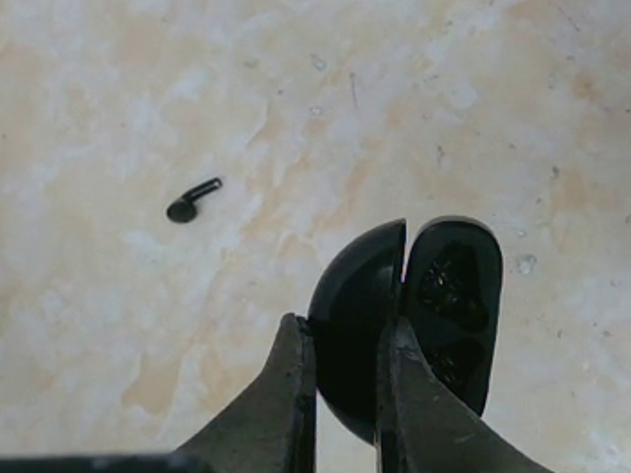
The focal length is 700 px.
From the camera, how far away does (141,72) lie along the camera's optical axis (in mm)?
398

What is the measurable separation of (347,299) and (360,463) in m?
0.21

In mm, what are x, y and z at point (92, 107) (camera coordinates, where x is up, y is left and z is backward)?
(74, 126, -407)

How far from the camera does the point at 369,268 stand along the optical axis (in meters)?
0.14

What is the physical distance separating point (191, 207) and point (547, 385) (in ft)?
0.64

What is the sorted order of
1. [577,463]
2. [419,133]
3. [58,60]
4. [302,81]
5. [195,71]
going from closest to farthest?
[577,463] → [419,133] → [302,81] → [195,71] → [58,60]

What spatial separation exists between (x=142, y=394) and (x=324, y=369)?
261 millimetres

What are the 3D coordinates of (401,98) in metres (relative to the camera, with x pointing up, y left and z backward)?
(0.068, -0.042, -0.343)

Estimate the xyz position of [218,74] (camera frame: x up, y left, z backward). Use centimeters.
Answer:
(8.7, 5.2, -38.0)

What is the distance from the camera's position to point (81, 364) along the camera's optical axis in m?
0.39

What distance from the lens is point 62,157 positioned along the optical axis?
41.1cm

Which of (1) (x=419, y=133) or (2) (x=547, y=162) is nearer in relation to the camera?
(2) (x=547, y=162)

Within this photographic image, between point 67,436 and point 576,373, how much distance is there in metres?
0.27

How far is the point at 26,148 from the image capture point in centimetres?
42.0

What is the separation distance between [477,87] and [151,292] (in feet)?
0.65

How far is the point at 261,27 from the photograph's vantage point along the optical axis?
37.5 cm

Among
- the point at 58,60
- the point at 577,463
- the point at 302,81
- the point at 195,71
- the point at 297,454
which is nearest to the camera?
the point at 297,454

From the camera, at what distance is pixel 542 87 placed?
0.32 m

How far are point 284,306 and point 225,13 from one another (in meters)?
0.16

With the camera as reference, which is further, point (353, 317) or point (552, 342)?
point (552, 342)

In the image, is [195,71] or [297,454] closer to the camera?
[297,454]

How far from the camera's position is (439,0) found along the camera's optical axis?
1.121ft

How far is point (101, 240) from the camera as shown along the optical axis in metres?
0.39
